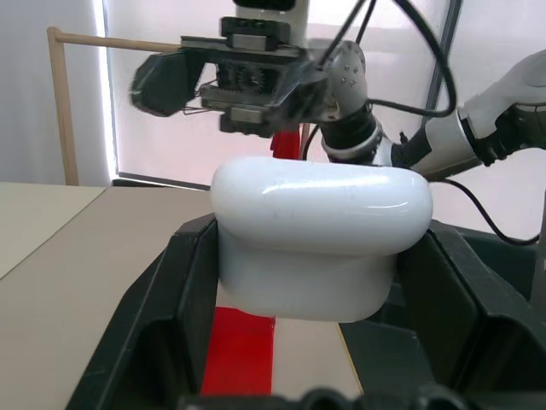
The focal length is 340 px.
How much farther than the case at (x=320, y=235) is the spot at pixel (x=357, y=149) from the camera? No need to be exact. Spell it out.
Two hundred seventy-nine millimetres.
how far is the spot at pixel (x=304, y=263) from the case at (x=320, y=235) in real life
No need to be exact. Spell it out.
Fifteen millimetres.
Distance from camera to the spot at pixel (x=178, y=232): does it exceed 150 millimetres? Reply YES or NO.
NO.
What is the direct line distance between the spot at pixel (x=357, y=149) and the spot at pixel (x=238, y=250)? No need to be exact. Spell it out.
Two hundred ninety-four millimetres.
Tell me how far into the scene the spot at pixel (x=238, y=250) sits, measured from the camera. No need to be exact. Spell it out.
Eighty-nine millimetres.
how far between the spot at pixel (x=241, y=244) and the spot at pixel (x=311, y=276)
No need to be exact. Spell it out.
Twenty-one millimetres.
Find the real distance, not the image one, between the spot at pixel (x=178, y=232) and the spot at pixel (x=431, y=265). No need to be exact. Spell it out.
Sixty millimetres.
